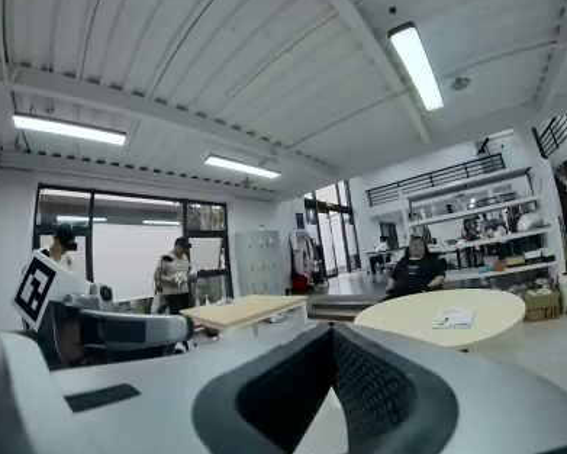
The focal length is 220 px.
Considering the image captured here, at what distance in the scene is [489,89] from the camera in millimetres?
1603

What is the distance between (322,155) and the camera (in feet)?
11.671

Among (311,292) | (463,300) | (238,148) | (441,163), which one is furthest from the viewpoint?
(441,163)

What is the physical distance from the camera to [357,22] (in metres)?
1.077

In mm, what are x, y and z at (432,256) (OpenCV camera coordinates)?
(1750, 369, 2175)

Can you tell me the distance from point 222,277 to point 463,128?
5219 millimetres

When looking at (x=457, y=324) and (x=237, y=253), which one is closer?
(x=457, y=324)

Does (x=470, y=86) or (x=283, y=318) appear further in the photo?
(x=283, y=318)

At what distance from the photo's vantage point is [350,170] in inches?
153.28

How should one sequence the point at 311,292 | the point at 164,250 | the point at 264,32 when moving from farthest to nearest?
the point at 311,292 > the point at 164,250 > the point at 264,32

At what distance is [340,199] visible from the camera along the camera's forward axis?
21.020ft

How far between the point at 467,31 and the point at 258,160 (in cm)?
326.1

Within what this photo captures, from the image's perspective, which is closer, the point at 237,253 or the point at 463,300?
the point at 463,300

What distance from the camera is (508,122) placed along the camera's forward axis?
6.159ft

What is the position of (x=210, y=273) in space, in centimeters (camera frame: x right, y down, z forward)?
(-146.4, 92.1, 438.7)

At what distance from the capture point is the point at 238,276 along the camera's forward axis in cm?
432.6

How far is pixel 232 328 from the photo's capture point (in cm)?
158.4

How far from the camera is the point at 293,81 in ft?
6.170

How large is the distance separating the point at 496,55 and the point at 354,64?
4.990 ft

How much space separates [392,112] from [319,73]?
1193 mm

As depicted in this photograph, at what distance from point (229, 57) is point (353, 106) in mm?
1461

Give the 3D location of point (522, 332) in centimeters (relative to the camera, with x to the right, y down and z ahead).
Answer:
(233.8, 115.7, 125.2)

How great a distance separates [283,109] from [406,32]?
1561 mm
